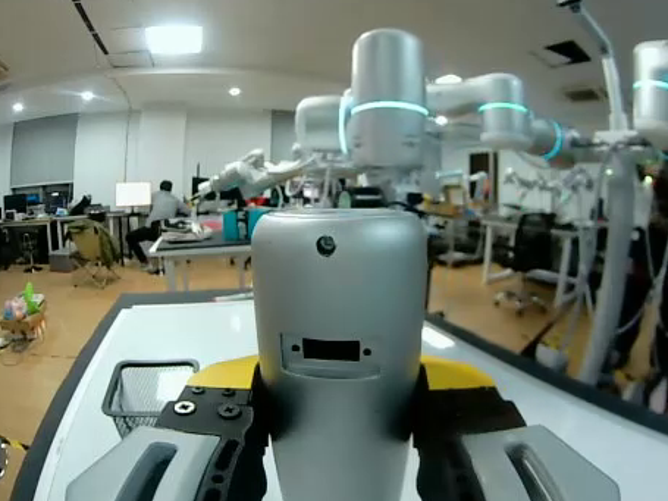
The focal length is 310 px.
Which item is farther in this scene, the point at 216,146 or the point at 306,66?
the point at 216,146

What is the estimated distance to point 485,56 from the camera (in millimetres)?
2645

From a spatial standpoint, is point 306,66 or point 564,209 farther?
point 306,66

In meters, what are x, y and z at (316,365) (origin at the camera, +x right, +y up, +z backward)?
(-0.005, -0.030, -0.077)

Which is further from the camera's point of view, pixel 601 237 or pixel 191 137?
pixel 191 137

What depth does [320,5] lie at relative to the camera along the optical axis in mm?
2052

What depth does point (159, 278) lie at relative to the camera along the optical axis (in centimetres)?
338.9

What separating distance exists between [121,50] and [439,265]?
489.5 cm

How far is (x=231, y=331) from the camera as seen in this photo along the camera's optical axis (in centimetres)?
52.7

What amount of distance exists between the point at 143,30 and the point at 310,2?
167.1cm

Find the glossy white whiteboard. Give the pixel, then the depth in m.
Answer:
(185, 329), 0.510 m

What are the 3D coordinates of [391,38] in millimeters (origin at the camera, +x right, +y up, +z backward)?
(69, 261, -316)

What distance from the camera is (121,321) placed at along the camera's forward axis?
0.50 metres

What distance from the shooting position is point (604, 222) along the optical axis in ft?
8.61

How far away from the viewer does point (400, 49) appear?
1.045ft

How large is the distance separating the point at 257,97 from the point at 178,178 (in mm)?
1773

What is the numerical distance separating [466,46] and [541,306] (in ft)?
9.01

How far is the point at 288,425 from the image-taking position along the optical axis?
8.2 cm
